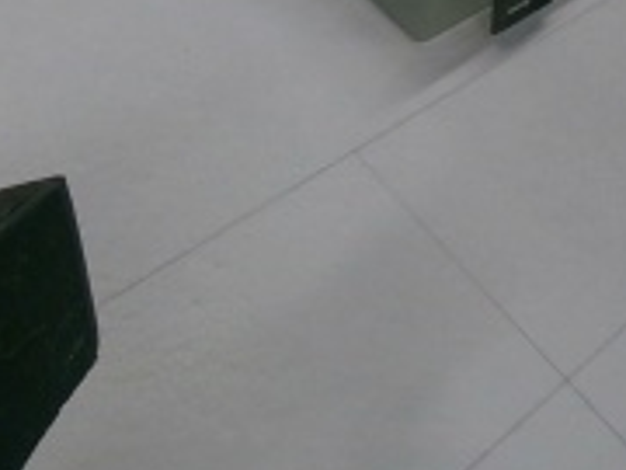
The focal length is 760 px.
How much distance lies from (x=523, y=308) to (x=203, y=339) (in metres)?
0.088

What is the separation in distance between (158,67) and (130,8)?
2.6 cm

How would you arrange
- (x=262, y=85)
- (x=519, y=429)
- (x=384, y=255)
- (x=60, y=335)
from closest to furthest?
(x=60, y=335) → (x=519, y=429) → (x=384, y=255) → (x=262, y=85)

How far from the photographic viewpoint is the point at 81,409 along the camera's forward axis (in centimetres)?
19.0

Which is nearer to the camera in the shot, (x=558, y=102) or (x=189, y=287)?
(x=189, y=287)

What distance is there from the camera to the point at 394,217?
8.71 inches

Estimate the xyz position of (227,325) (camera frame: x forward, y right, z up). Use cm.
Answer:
(20.3, -2.2, -2.4)

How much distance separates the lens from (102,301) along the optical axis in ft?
0.671

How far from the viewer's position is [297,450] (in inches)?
7.35

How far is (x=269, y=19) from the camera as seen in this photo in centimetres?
25.7

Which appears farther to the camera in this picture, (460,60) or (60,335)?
(460,60)

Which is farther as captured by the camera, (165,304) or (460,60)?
(460,60)

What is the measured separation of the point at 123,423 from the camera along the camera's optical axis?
0.189m

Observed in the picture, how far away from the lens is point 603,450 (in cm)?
18.9

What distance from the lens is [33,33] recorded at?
24.8cm

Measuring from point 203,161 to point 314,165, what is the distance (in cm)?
3.2

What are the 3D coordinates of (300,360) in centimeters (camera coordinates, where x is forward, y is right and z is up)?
(19.9, -0.3, -3.3)

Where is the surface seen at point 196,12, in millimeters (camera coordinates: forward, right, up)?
(257, -37, 72)

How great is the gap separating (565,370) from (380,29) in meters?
0.130

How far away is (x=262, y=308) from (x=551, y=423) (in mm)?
83

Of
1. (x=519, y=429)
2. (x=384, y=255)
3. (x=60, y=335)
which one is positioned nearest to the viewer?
(x=60, y=335)

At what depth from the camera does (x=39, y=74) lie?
0.788 feet

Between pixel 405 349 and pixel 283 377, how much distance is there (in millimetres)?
33
